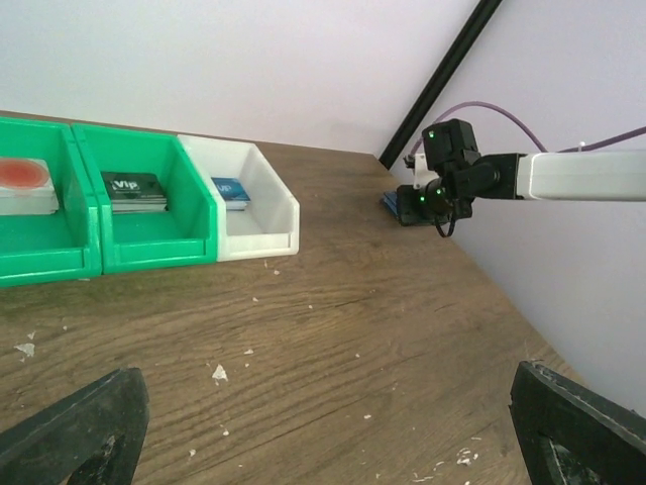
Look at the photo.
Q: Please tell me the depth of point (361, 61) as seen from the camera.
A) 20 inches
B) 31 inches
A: B
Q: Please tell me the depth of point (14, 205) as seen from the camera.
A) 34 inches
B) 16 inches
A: B
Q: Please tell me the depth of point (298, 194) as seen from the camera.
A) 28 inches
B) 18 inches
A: A
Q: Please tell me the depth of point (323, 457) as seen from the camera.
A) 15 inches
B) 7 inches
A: A
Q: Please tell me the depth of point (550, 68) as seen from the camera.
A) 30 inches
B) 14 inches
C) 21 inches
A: A
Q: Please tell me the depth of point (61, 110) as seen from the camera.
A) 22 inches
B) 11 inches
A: A
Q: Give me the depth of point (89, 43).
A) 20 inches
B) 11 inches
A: A
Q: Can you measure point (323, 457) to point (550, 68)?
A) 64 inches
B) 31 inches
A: B
